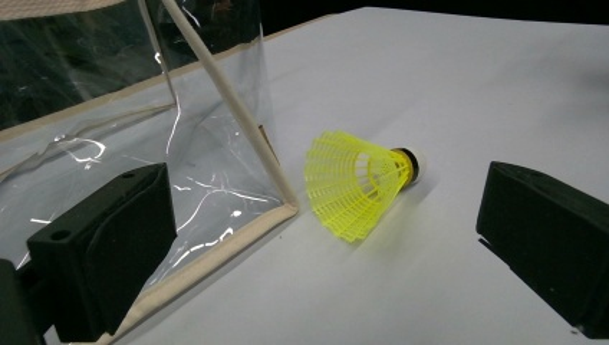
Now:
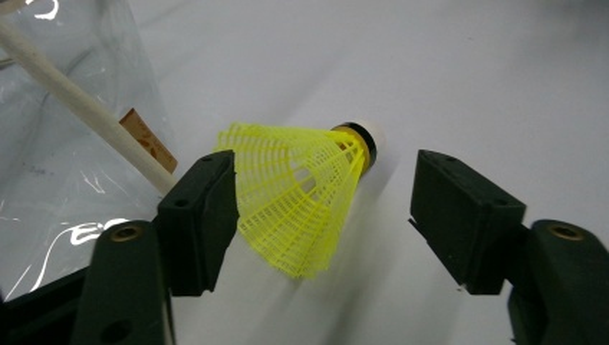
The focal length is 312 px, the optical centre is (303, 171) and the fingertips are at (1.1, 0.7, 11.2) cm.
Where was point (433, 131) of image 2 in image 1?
[468, 165]
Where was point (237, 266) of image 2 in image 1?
[311, 235]
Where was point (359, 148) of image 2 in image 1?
[407, 170]
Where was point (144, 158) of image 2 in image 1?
[267, 152]
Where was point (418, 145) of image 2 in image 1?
[454, 174]
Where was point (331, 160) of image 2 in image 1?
[389, 174]
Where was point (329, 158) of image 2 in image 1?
[388, 173]
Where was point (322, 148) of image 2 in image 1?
[383, 164]
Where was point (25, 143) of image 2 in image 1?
[182, 149]
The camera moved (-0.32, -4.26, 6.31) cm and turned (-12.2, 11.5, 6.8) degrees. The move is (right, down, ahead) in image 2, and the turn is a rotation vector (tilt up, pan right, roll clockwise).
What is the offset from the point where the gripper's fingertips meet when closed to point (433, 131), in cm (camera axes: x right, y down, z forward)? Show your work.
Match in image 1: (468, 165)
Lens distortion: small
Corrected for the turn = (468, 165) rotated by (12.2, -11.5, -6.8) degrees = (393, 85)
Shift in y = 85 - 131 = -46 px
Pixels from centre = 85 - 171 = -86 px
Depth = (focal length · move down - pixels from centre · move ahead) / shift = (312 · (-4.26) - (-86) · 6.31) / (-46) = (-1329.12 - (-542.66)) / (-46) = -786.46 / (-46) = 17.1 cm
Right of the camera = (x - centre x) · depth / focal length = (433 - 303) · 17.1 / 312 = 7.1 cm
Down from the camera = (y - centre y) · depth / focal length = (131 - 171) · 17.1 / 312 = -2.2 cm
From the fingertips = (right, down, depth) - fingertips = (7.1, -2.2, 17.1) - (1.1, 0.7, 11.2) = (6.0, -2.9, 5.9) cm
Between the fingers? no
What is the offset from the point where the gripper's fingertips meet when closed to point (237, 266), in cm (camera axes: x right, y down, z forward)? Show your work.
Match in image 1: (311, 235)
Lens distortion: small
Corrected for the turn = (311, 235) rotated by (12.2, -11.5, -6.8) degrees = (252, 170)
Shift in y = 170 - 266 = -96 px
Pixels from centre = 170 - 171 = -1 px
Depth = (focal length · move down - pixels from centre · move ahead) / shift = (312 · (-4.26) - (-1) · 6.31) / (-96) = (-1329.12 - (-6.31)) / (-96) = -1322.81 / (-96) = 13.8 cm
Right of the camera = (x - centre x) · depth / focal length = (237 - 303) · 13.8 / 312 = -2.9 cm
Down from the camera = (y - centre y) · depth / focal length = (266 - 171) · 13.8 / 312 = 4.2 cm
From the fingertips = (right, down, depth) - fingertips = (-2.9, 4.2, 13.8) - (1.1, 0.7, 11.2) = (-4.0, 3.5, 2.6) cm
Between the fingers? no
